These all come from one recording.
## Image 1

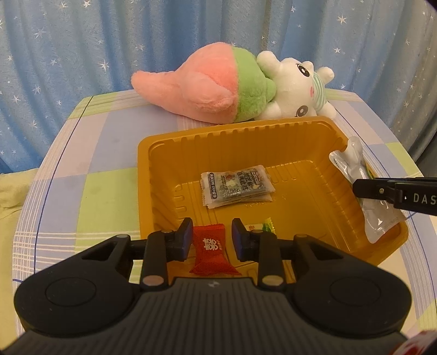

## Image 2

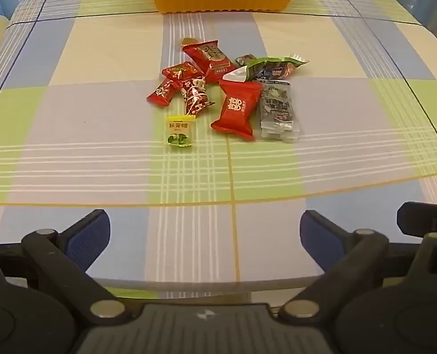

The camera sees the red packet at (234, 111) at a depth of 13.5 inches.
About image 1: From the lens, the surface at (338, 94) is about 18.4 inches away.
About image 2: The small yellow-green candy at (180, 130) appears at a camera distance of 13.3 inches.
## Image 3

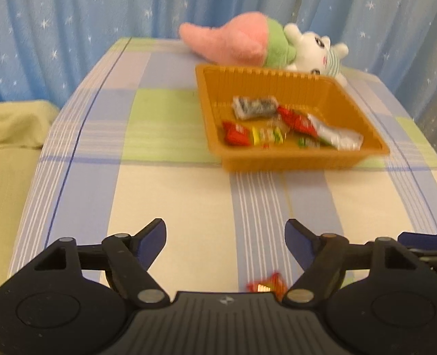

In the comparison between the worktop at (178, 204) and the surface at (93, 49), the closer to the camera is the worktop at (178, 204).
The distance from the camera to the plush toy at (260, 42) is 16.8 inches.
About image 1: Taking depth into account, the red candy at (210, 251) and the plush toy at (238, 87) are 8.4 inches apart.
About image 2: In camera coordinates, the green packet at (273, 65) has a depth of 15.2 inches.
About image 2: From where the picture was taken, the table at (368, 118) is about 15.2 inches away.
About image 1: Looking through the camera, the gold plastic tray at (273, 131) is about 10.0 inches away.
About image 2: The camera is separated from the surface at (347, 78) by 16.9 inches.
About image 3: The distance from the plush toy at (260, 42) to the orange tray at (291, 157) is 10.6 inches.
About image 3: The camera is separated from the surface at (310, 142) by 15.2 inches.
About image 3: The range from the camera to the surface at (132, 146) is 13.9 inches.
